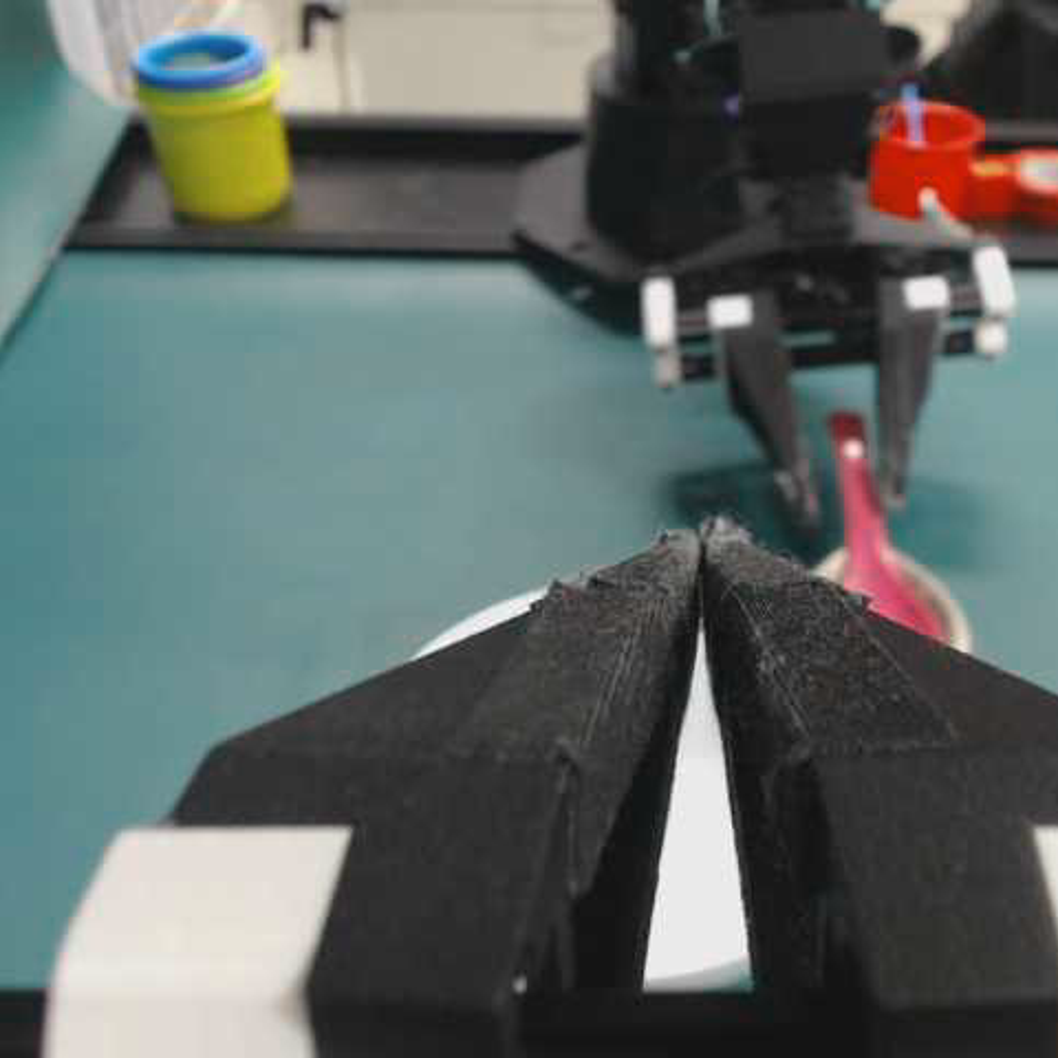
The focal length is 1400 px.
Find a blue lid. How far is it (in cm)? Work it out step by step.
Position in the image: (157, 71)
Edges: (133, 64), (263, 56)
Apparent span = sqrt((263 - 133)**2 + (64 - 56)**2) = 130 px
Real span ~ 6.2 cm
Distance = focal length * real span / apparent span = 1400 * 6.2 / 130 = 66.8 cm
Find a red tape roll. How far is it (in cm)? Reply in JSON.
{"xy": [1056, 190], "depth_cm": 75.0}
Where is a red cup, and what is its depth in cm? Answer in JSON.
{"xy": [924, 157], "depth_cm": 72.6}
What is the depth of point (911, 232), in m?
0.513
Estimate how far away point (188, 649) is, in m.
0.473
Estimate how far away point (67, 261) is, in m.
0.674
